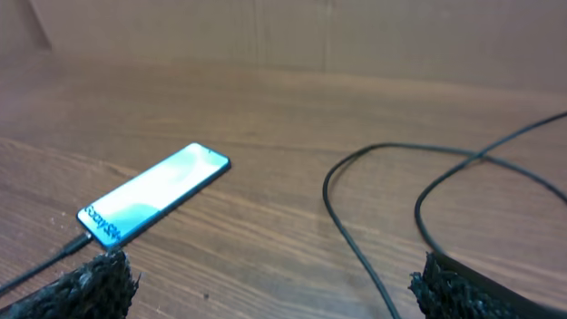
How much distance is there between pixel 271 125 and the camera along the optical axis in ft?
1.427

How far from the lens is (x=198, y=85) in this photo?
1.873ft

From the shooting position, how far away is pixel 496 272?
0.235m

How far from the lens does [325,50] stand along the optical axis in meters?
0.572

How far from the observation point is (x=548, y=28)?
434 millimetres

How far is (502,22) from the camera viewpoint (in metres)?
0.448

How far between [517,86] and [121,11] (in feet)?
2.780

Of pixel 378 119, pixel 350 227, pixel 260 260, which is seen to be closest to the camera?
pixel 260 260

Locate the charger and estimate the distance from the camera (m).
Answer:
(349, 237), 0.265 m

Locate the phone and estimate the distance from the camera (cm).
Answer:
[157, 193], 31.7 cm

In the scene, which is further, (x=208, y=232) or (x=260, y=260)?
(x=208, y=232)

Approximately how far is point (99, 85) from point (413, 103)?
1.999 feet

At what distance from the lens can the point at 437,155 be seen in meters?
0.359

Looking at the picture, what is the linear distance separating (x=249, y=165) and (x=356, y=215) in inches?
5.57

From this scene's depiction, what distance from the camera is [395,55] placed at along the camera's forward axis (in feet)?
1.741

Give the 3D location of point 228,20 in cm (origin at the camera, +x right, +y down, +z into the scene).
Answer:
(-11.6, -29.3, 61.3)

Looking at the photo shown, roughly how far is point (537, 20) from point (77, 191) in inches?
26.35

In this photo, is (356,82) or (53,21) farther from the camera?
(53,21)

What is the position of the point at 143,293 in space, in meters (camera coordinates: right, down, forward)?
(-0.113, 0.108, 0.236)
